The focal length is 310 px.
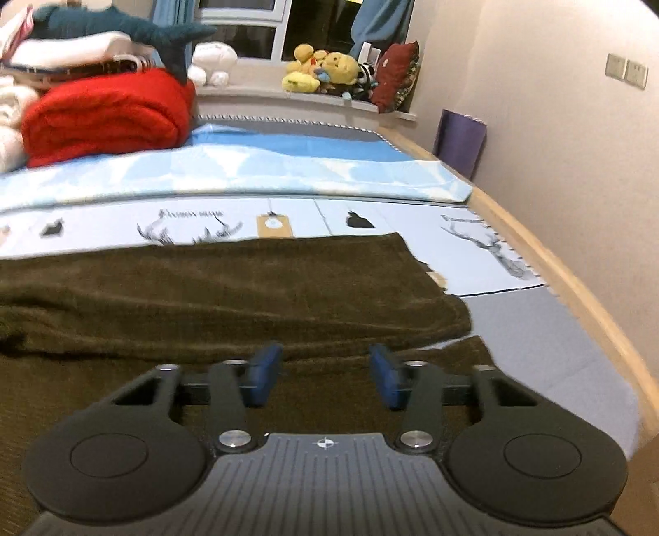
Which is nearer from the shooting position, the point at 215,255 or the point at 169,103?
the point at 215,255

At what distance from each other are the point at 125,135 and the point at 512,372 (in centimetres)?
100.6

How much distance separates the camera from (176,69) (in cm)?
74.7

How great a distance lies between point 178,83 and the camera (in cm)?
76.2

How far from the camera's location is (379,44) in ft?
4.63

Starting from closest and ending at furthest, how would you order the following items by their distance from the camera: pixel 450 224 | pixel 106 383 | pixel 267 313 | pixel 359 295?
1. pixel 106 383
2. pixel 267 313
3. pixel 359 295
4. pixel 450 224

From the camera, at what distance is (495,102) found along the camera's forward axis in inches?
40.46

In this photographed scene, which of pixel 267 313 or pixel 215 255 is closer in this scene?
pixel 267 313

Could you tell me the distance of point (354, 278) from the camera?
0.43m

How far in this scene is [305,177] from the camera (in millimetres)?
719

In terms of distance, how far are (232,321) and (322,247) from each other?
8.34 inches

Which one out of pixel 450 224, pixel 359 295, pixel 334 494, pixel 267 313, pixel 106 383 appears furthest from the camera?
pixel 450 224

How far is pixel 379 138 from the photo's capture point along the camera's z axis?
4.018ft

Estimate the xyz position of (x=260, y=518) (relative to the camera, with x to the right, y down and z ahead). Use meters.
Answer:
(-0.010, 0.038, 0.037)

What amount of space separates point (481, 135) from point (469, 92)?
0.28 m

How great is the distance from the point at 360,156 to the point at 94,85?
0.87 metres

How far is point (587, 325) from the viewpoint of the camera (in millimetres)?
423

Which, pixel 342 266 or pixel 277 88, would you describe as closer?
pixel 342 266

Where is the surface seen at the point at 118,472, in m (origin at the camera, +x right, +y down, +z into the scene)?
(-0.039, 0.037, 0.040)

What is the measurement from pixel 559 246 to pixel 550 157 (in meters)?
0.33

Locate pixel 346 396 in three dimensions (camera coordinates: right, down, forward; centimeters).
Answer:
(1.9, 11.4, 28.1)

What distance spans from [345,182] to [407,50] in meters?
0.89

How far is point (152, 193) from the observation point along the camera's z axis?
21.77 inches
